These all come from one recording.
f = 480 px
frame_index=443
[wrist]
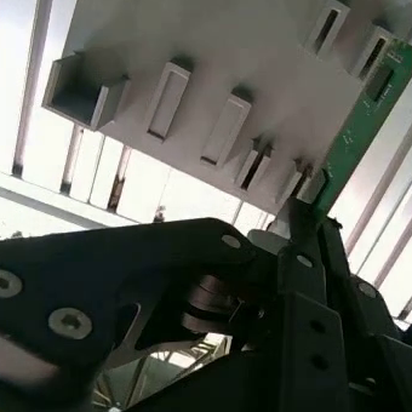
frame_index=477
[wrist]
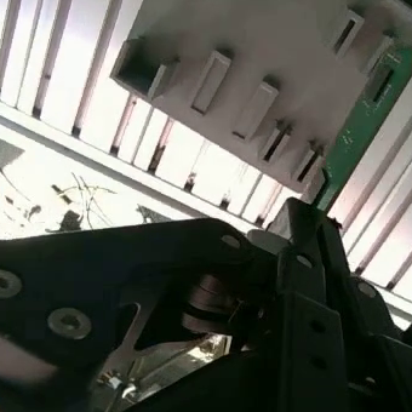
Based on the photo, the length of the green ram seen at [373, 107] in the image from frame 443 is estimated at 2 inches.
